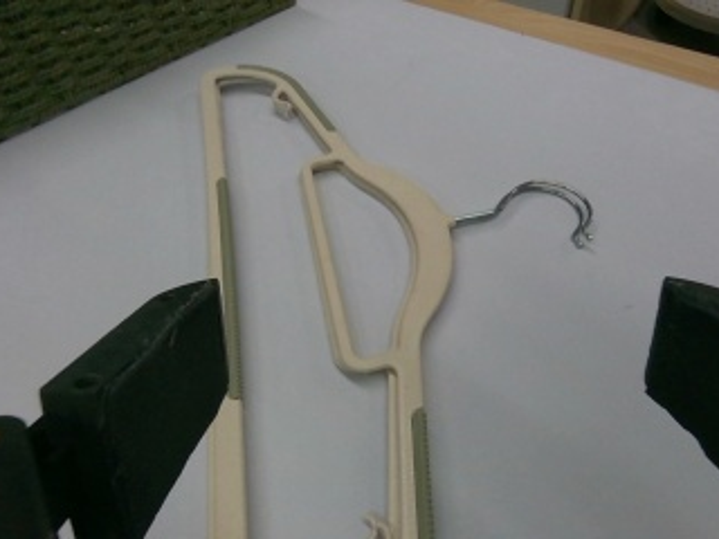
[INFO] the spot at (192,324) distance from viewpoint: 3.3 inches
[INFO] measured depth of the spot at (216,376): 3.6 inches
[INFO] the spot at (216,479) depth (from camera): 7.7 inches
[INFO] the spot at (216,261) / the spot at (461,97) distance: 8.5 inches
